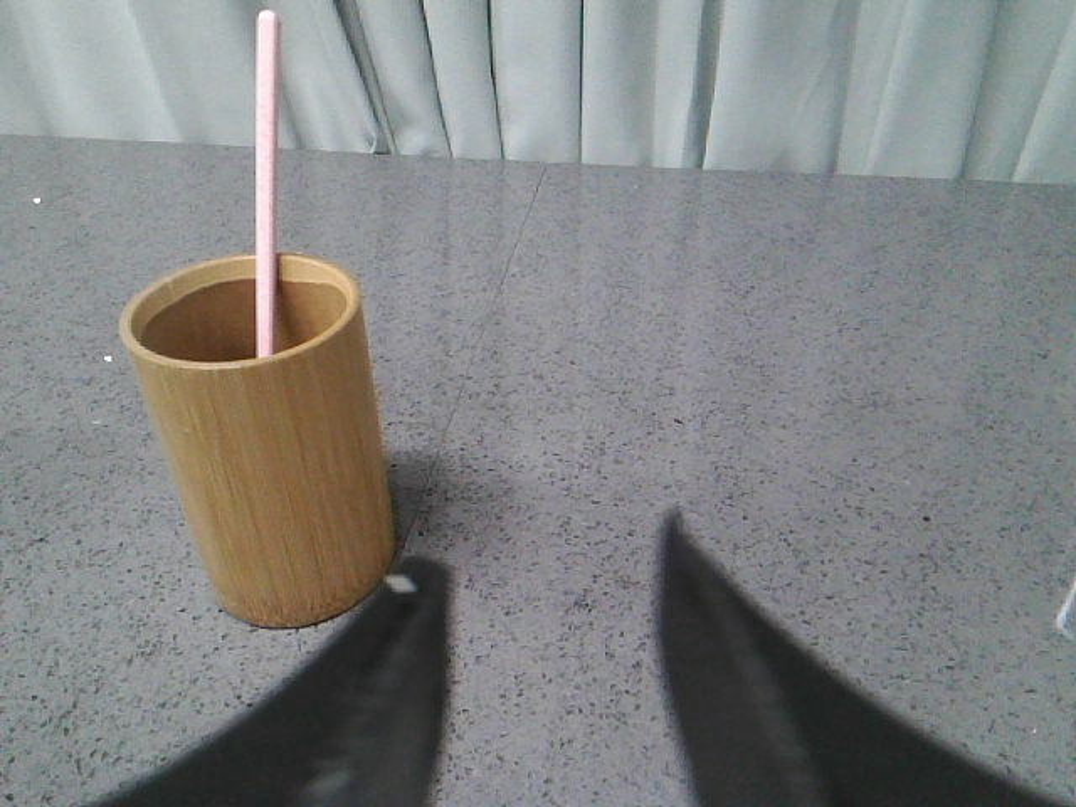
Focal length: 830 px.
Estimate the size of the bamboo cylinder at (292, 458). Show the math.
True size ~ 14.8 cm
Edge pixels: (221, 259), (346, 607)
Size in pixels = sqrt((346 - 221)**2 + (607 - 259)**2) = 370 px
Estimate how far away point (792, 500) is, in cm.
39.7
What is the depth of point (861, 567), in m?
0.364
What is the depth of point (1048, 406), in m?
0.453
